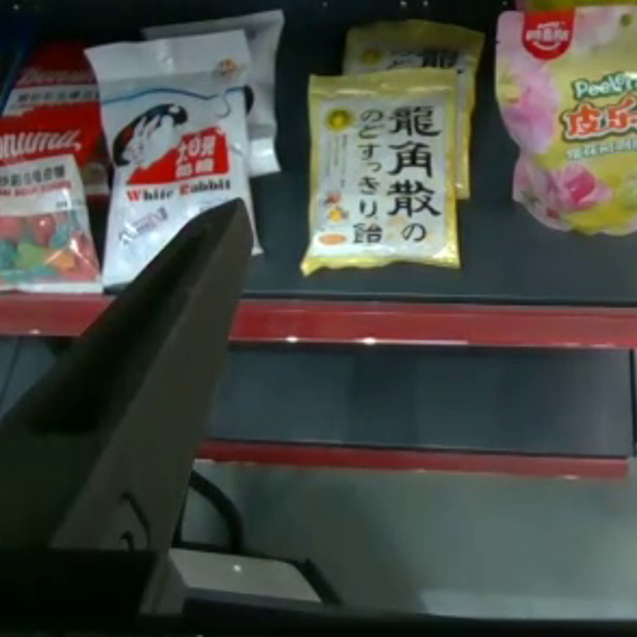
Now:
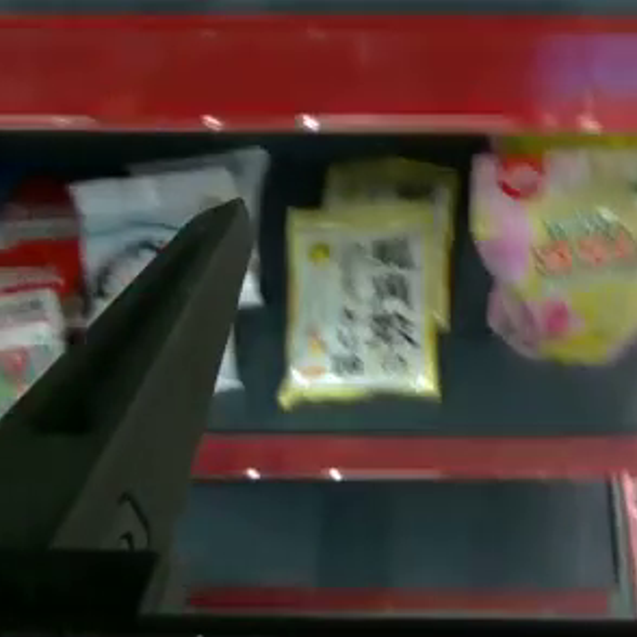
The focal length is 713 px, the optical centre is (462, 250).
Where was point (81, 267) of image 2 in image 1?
[101, 134]
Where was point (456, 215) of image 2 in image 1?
[479, 80]
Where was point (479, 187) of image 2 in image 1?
[505, 49]
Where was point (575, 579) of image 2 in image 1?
[595, 444]
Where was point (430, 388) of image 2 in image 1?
[450, 258]
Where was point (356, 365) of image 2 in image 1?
[377, 234]
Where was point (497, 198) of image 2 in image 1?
[522, 60]
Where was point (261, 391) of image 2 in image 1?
[283, 258]
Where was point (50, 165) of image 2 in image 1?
[64, 29]
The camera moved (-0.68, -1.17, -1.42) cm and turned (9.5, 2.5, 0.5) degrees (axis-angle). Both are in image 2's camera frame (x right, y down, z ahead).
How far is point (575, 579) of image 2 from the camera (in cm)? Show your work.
In image 1: (595, 444)
Lens distortion: small
Corrected for the turn = (595, 444) rotated by (-9.5, -2.5, -0.5) degrees = (572, 575)
Shift in y = 575 - 579 = -4 px, too small to triangulate
Estimated depth ≈ 89.4 cm
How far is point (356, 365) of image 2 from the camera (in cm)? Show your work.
In image 1: (377, 234)
Lens distortion: small
Corrected for the turn = (377, 234) rotated by (-9.5, -2.5, -0.5) degrees = (345, 354)
Shift in x = 345 - 356 = -11 px
Pixels from centre = 345 - 462 = -117 px
Depth = (focal length × move right - pixels from centre × move ahead) / shift = (713 × (-0.68) - (-117) × (-1.42)) / (-11) = (-484.84 - 166.14) / (-11) = -650.98 / (-11) = 59.2 cm
